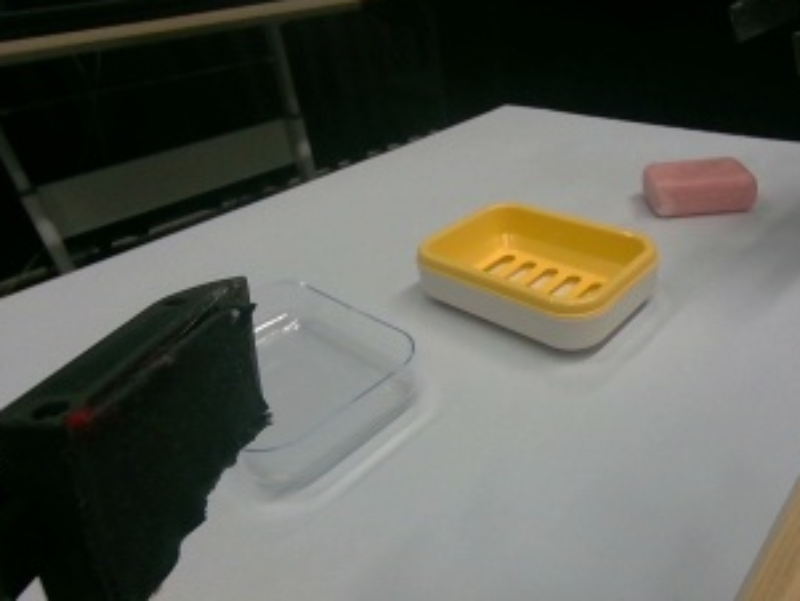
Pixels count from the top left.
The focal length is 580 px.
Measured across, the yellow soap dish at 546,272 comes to thirteen centimetres.
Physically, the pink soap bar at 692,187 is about eight centimetres in length.
